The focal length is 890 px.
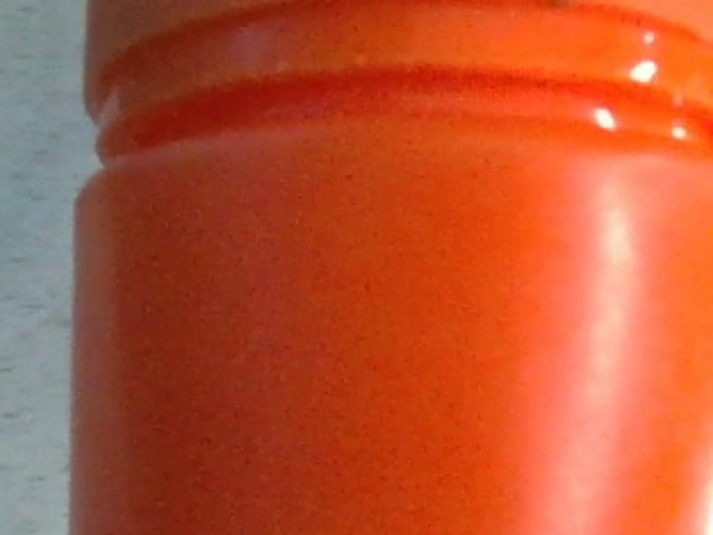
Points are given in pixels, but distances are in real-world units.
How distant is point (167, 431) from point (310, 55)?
2.5cm

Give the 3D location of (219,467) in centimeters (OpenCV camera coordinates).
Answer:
(-0.8, 1.2, 5.3)

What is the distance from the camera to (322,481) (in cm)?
5.1

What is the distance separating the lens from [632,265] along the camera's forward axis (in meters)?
0.053

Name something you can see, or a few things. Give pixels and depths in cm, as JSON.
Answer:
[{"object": "orange bottle", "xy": [422, 511], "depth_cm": 5.0}]

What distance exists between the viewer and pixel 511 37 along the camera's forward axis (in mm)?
55

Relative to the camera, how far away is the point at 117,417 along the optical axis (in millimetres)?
58

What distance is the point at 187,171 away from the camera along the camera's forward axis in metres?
0.056

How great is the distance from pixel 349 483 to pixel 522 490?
0.010 m

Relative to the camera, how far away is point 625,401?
5.2 cm

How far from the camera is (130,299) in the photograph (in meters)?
0.058

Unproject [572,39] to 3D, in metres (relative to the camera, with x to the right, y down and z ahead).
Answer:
(0.013, -0.014, 0.056)

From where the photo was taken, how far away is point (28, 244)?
35.0 centimetres
